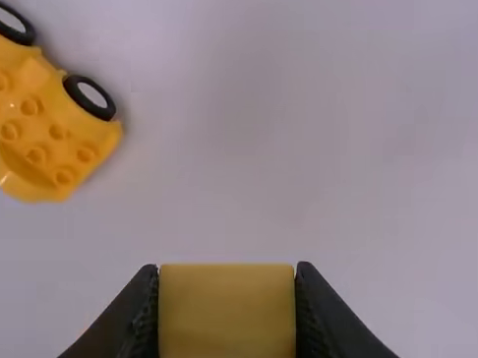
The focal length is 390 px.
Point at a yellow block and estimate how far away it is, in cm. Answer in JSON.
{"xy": [226, 316], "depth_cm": 8.4}
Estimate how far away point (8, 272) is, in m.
0.23
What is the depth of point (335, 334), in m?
0.06
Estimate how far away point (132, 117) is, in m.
0.20
